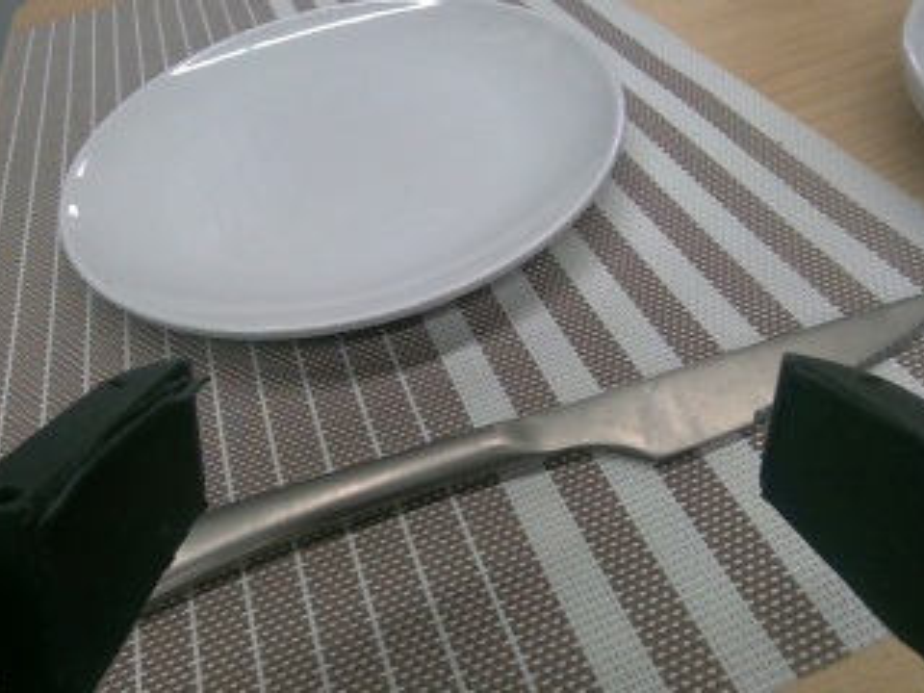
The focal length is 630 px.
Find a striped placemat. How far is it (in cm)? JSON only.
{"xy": [593, 570], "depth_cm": 13.2}
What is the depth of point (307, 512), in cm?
14.8
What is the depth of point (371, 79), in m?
0.268
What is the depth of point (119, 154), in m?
0.240
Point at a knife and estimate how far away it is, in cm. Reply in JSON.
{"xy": [651, 420], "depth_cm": 15.0}
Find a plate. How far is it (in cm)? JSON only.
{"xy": [342, 168], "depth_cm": 23.0}
